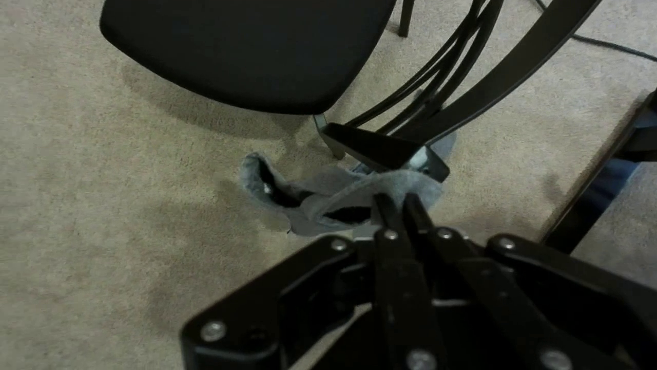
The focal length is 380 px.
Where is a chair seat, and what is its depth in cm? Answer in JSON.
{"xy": [270, 55], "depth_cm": 61.9}
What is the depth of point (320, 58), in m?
0.628
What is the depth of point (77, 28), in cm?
108.1
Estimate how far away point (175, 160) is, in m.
1.105
